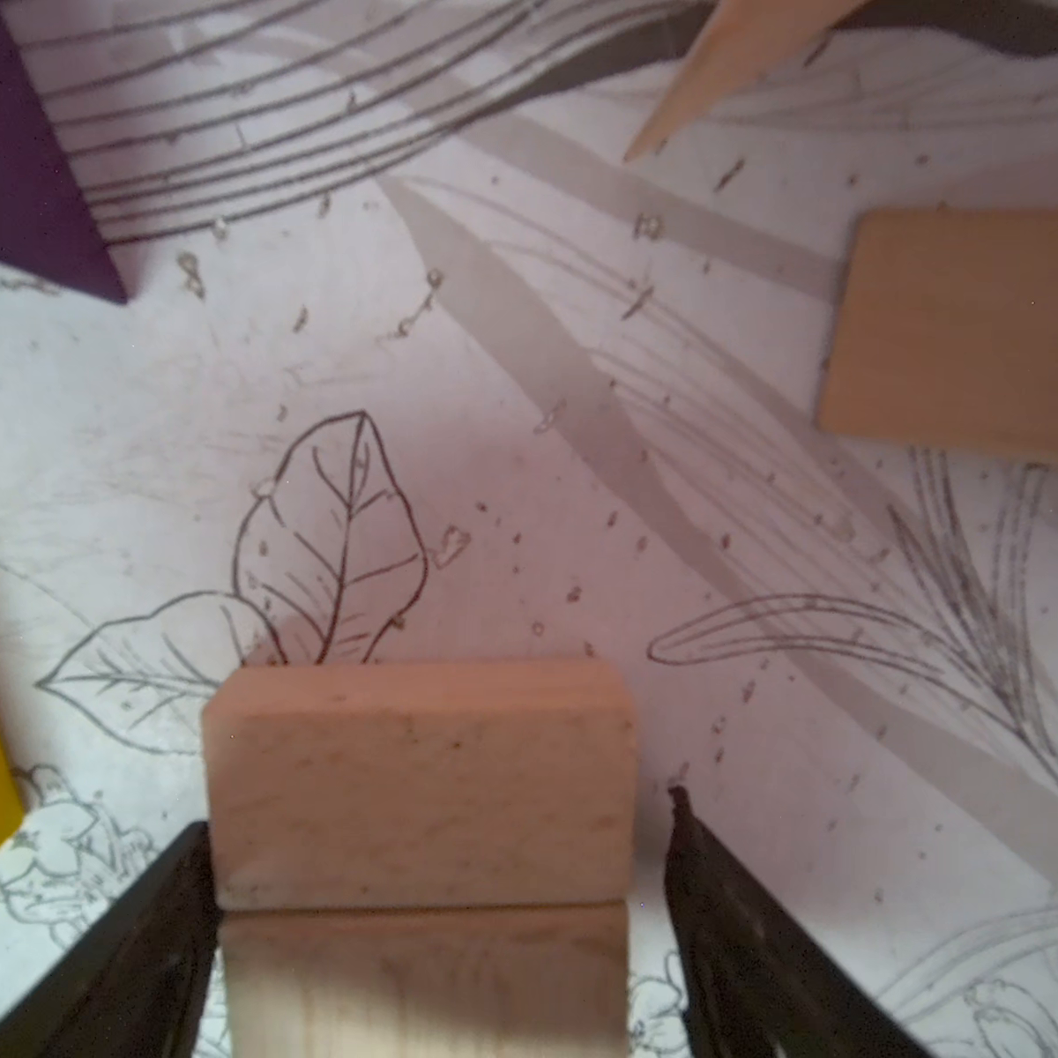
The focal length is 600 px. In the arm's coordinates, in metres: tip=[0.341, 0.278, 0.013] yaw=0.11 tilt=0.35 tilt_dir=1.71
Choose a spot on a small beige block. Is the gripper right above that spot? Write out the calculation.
Small beige block: pixel (399, 784)
Where the gripper would land: (445, 857)
Error right in the image ≈ -0.006 m
Error up in the image ≈ 0.018 m
Image right, in the arm's axes = (cos(yaw), sin(yaw)) = (cos(0.11), sin(0.11)) = (0.994, 0.110)
Image up, in the arm's axes = (-sin(yaw), cos(yaw)) = (-0.110, 0.994)
Move = error right · image right + error up · image up = -0.006 · (0.994, 0.110) + 0.018 · (-0.110, 0.994) = (-0.008, 0.017) m
New position = tip + move = (0.341, 0.278) + (-0.008, 0.017) = (0.333, 0.295) m
Distance to move = √((-0.008)² + 0.017²) = 0.019 m
Lined up (within 0.02 m)? 0.019 < 0.02, so yes
